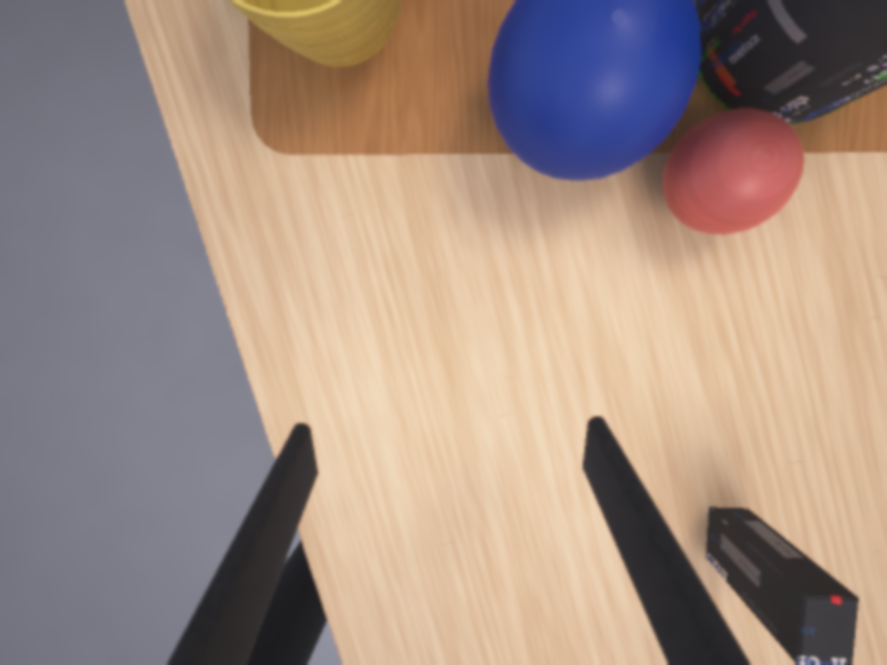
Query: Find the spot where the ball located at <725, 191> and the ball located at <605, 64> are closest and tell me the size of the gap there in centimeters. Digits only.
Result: 0.8
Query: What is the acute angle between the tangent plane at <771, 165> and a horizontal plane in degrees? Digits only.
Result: 9
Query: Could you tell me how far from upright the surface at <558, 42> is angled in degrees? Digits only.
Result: 64
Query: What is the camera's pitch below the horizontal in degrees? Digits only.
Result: 83
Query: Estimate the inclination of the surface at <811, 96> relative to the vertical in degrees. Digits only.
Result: 0
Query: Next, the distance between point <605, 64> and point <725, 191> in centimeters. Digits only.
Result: 6.1
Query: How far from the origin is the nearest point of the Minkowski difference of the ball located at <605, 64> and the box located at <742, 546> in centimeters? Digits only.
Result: 14.5
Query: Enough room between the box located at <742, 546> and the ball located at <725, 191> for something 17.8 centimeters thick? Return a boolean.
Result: false
